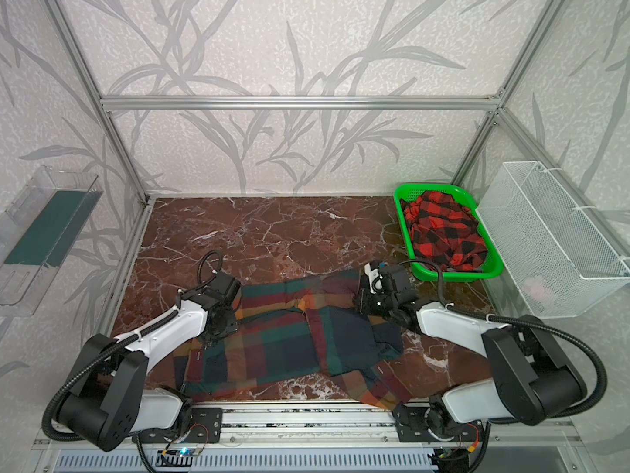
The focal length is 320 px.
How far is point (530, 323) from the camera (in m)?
0.480
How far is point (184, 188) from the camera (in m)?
1.277
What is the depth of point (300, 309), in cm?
91.8
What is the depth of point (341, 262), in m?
1.063
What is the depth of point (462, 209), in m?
1.102
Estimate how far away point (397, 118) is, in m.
1.047
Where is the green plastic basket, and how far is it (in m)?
(492, 267), 0.950 m
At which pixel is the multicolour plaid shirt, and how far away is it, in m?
(289, 326), 0.880 m
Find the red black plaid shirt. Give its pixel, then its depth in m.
(444, 231), 1.031 m
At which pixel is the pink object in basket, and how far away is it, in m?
(536, 288), 0.756 m
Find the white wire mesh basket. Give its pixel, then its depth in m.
(546, 262), 0.807 m
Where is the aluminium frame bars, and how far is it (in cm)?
(111, 104), 96.5 cm
